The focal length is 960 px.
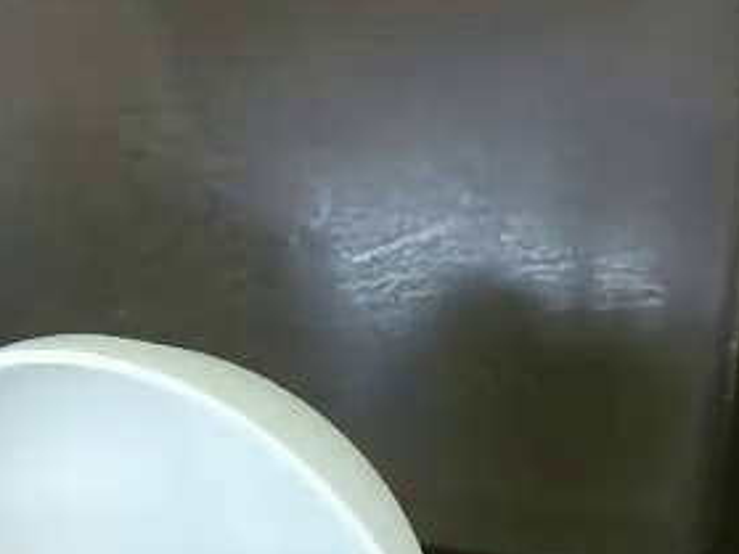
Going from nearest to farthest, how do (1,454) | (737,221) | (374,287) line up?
(1,454)
(737,221)
(374,287)

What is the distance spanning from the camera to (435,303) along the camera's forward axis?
0.382m

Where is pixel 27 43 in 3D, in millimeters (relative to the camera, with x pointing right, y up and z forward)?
(-160, 111, 426)

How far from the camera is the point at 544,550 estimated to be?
14.76 inches

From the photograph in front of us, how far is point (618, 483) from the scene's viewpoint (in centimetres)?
36.7

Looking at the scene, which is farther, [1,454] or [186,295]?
[186,295]

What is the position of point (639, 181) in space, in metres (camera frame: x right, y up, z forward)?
(0.104, 0.038, 0.361)

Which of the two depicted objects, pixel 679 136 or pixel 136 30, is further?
pixel 136 30

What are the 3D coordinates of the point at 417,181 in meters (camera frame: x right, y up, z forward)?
(0.019, 0.038, 0.382)

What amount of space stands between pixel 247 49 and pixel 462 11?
0.091 meters

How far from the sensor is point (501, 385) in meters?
0.377

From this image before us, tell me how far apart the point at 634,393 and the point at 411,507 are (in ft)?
0.335

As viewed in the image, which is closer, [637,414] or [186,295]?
[637,414]

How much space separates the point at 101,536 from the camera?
0.165m

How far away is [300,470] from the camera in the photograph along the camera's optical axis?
124mm

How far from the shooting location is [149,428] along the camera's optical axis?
15.5cm

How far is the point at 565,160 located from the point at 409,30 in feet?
0.269

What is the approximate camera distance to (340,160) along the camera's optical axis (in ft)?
1.276

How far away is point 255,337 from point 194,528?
0.241 m

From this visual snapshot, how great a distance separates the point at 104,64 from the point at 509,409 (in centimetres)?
23.2

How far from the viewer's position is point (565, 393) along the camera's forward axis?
1.216ft

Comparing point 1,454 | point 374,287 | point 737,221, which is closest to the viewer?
point 1,454

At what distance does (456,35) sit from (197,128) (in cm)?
11.6
